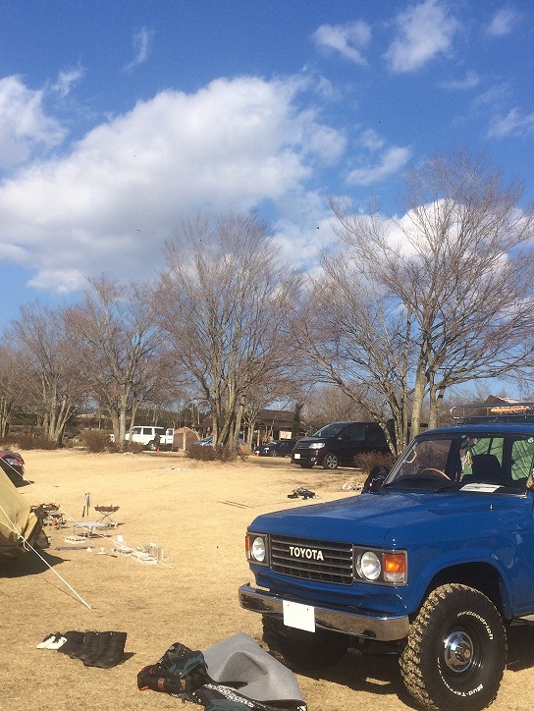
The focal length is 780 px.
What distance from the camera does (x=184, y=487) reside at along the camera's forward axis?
20028 mm

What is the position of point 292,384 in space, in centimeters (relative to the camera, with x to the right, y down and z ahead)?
(89, 101, 2783)

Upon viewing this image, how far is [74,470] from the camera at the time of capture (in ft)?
89.1

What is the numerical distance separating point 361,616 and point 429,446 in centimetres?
222

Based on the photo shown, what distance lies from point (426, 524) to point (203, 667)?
1809 mm

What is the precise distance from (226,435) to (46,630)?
22.4m

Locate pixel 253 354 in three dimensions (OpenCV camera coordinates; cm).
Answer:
(-48, -6, 2825)

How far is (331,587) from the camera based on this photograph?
5.15 metres

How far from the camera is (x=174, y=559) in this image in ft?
37.4

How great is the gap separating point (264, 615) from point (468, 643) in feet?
5.00

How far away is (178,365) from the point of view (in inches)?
1323

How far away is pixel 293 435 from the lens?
51.9 meters

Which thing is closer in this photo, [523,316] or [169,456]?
[523,316]

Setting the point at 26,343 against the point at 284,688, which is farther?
the point at 26,343

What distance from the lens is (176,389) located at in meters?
42.0

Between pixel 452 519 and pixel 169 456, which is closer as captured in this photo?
pixel 452 519

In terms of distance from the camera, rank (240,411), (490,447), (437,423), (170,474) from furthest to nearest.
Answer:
(240,411)
(170,474)
(437,423)
(490,447)

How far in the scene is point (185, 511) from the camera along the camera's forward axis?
631 inches

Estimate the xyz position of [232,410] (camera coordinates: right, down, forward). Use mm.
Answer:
(-1286, 2031, 29050)

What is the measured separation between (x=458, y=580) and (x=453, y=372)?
13.6 m

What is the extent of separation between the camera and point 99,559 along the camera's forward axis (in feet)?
36.8

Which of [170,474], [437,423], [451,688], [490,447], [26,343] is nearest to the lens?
[451,688]

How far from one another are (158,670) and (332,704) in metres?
1.19
